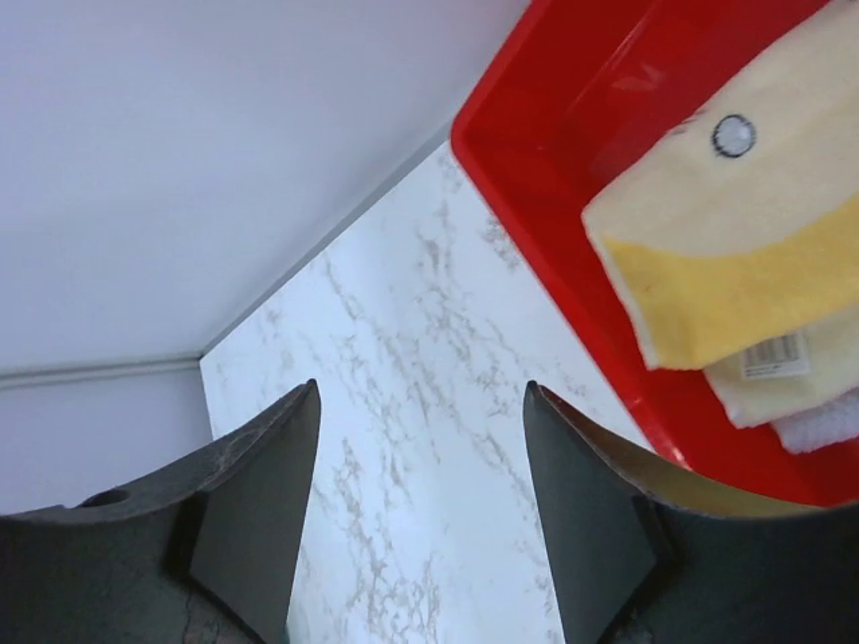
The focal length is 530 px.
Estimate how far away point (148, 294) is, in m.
0.675
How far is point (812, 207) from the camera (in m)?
0.230
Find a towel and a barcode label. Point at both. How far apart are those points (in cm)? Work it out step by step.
Towel: at (726, 235), depth ≈ 25.8 cm
Barcode label: at (780, 356), depth ≈ 25.0 cm
Difference across the image ≈ 6.3 cm
Depth difference = 25.8 − 25.0 = 0.8 cm
Total distance = √(difference across the image² + depth difference²) = √(6.3² + 0.8²) = 6.4 cm
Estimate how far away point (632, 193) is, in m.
0.286
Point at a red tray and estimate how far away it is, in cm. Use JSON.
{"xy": [588, 79], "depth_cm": 34.8}
